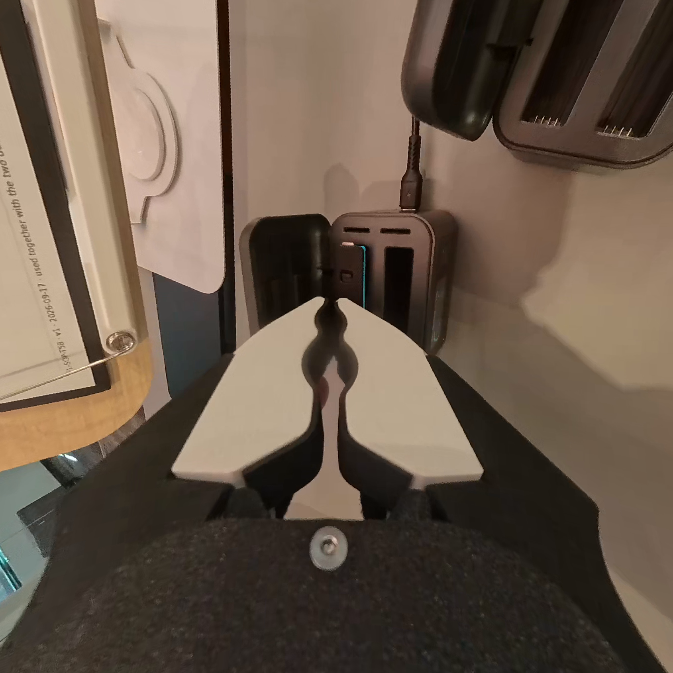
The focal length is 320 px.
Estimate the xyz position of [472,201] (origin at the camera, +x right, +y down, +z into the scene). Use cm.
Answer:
(6.5, -6.5, 15.2)

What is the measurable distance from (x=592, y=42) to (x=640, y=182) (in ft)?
0.203

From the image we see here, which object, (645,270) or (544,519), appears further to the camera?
(645,270)

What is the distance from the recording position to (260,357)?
0.307ft

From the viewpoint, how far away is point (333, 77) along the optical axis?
0.164 metres

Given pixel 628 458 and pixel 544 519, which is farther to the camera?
pixel 628 458

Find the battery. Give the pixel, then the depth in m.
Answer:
(351, 275), 0.142 m

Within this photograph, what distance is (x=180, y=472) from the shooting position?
0.209ft

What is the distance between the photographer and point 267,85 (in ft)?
0.605

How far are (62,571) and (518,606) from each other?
0.067m

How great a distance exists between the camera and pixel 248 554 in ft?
0.161

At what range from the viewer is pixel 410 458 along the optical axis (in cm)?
6.8

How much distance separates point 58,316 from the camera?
151 millimetres

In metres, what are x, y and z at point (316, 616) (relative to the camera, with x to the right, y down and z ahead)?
(-0.003, 0.037, 0.044)

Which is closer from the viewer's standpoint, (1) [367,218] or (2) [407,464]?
(2) [407,464]

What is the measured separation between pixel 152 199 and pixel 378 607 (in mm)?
317

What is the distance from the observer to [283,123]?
18.8cm

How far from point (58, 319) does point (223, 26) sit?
0.639 feet
